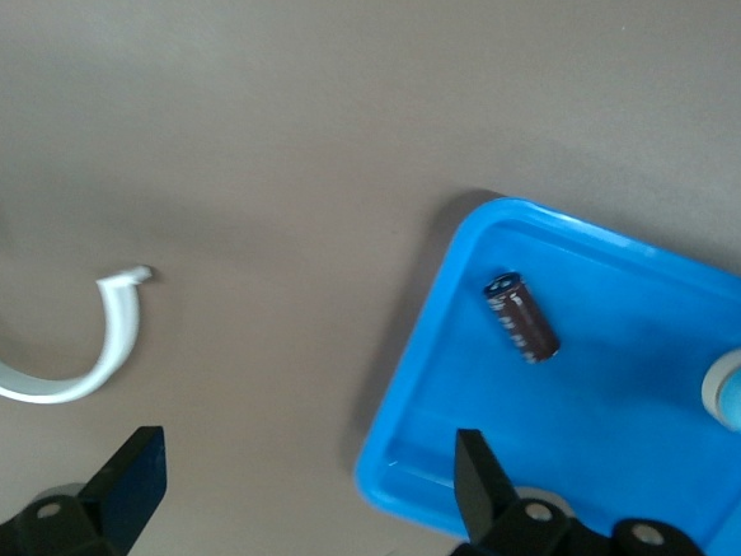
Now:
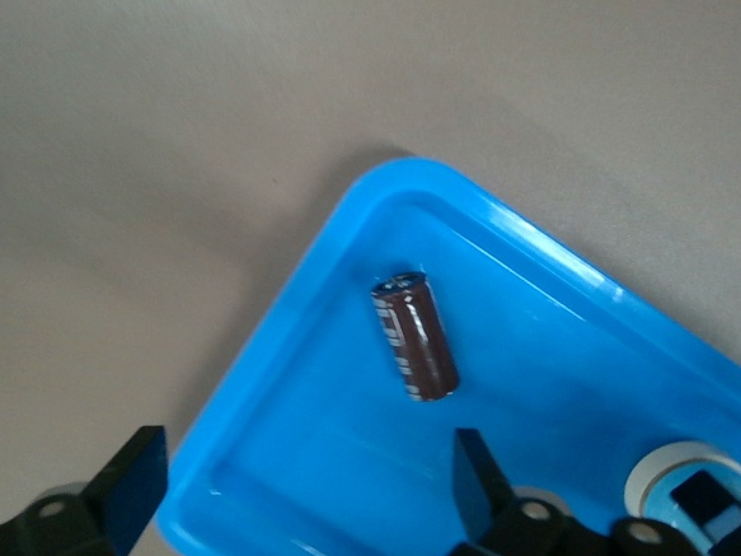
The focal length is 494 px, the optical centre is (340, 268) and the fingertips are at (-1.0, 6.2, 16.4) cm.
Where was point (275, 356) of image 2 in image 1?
[429, 356]
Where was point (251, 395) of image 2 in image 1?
[415, 386]
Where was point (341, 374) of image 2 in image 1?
[471, 357]
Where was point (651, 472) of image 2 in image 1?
[719, 376]
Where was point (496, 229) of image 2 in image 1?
[562, 231]
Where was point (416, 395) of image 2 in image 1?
[531, 359]
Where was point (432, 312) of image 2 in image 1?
[530, 298]
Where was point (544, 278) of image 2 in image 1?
[602, 255]
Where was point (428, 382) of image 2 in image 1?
[539, 347]
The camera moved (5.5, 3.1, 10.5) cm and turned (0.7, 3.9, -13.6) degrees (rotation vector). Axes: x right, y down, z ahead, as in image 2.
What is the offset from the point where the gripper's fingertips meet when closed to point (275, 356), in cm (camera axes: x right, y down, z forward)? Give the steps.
In image 1: (429, 356)
Lens distortion: small
With the camera's turn undone = (429, 356) rotated by (-0.7, -3.9, 13.6) degrees = (371, 376)
Parallax in x = 371 - 275 = 96 px
Pixels from centre = 371 - 340 = 31 px
Depth = (focal length * move right - pixels from centre * move ahead) / parallax = (494 * 5.5 - 31 * 10.5) / 96 = (2717 - 325.5) / 96 = 2391.5 / 96 = 24.9 cm
Right of the camera = (x - centre x) * depth / focal length = (275 - 340) * 24.9 / 494 = -3.3 cm
Down from the camera = (y - centre y) * depth / focal length = (356 - 268) * 24.9 / 494 = 4.4 cm
Offset = (right, down, depth) - fingertips = (-3.3, 4.4, 24.9) - (-1.0, 6.2, 16.4) = (-2.3, -1.8, 8.5) cm
Would the fingertips close on that exact spot? no
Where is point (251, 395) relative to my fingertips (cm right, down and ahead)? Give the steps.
In image 1: (415, 386)
Lens distortion: small
With the camera's turn undone = (415, 386) rotated by (-0.7, -3.9, 13.6) degrees = (351, 402)
Parallax in x = 351 - 251 = 100 px
Pixels from centre = 351 - 340 = 11 px
Depth = (focal length * move right - pixels from centre * move ahead) / parallax = (494 * 5.5 - 11 * 10.5) / 100 = (2717 - 115.5) / 100 = 2601.5 / 100 = 26.0 cm
Right of the camera = (x - centre x) * depth / focal length = (251 - 340) * 26.0 / 494 = -4.7 cm
Down from the camera = (y - centre y) * depth / focal length = (395 - 268) * 26.0 / 494 = 6.7 cm
Offset = (right, down, depth) - fingertips = (-4.7, 6.7, 26.0) - (-1.0, 6.2, 16.4) = (-3.7, 0.5, 9.6) cm
Would the fingertips close on that exact spot? no
